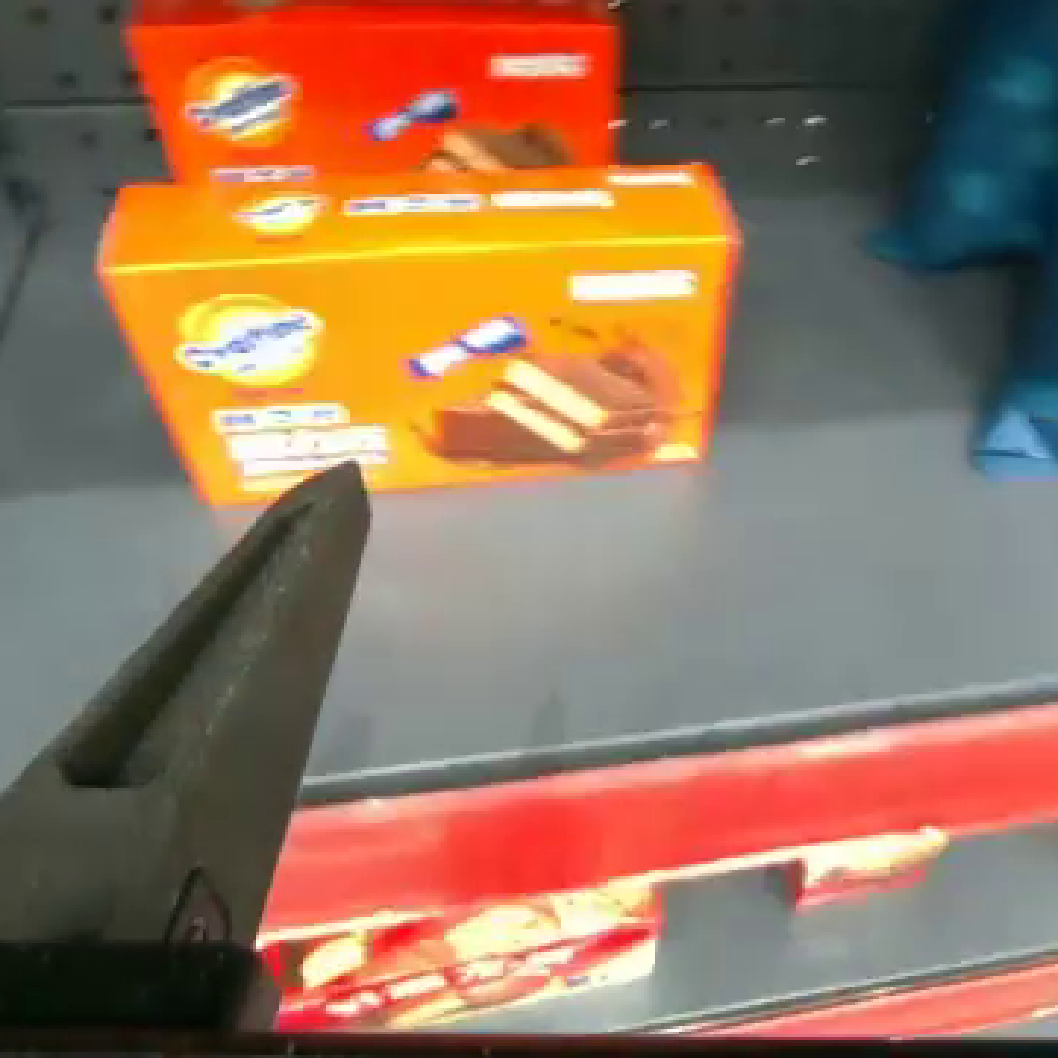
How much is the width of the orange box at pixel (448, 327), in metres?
about 0.103 m

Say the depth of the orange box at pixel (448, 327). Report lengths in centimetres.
about 28.9 cm

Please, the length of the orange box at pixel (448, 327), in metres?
about 0.173 m

